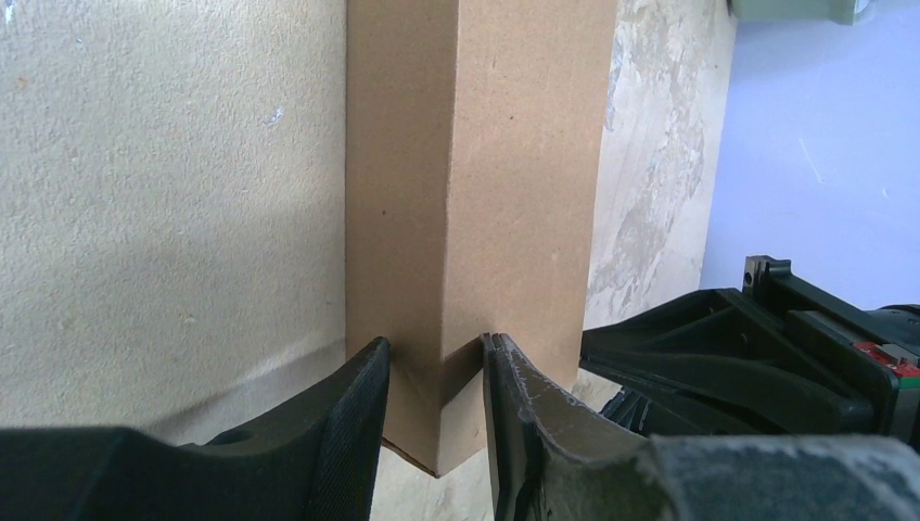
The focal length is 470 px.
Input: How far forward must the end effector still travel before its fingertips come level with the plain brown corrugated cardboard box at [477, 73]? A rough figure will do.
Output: 0.04 metres from the fingertips.
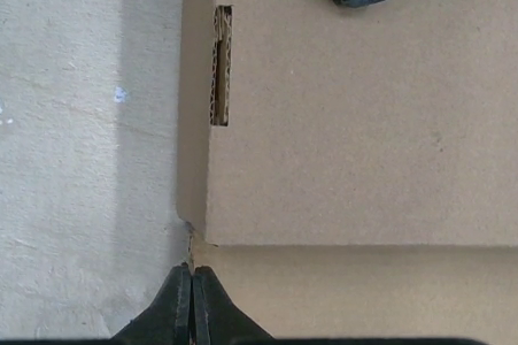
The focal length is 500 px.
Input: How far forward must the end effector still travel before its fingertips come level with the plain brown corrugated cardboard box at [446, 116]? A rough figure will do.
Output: 0.02 metres from the fingertips.
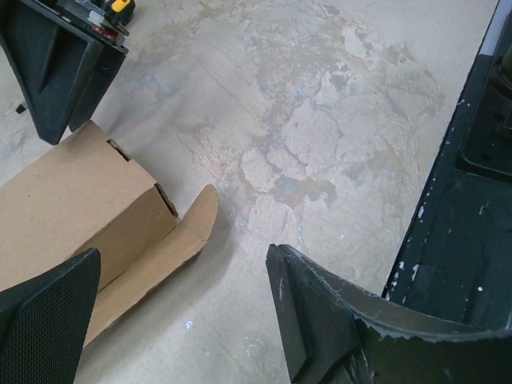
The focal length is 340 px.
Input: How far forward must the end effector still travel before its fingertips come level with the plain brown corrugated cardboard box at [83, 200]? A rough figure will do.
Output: 0.07 metres from the fingertips.
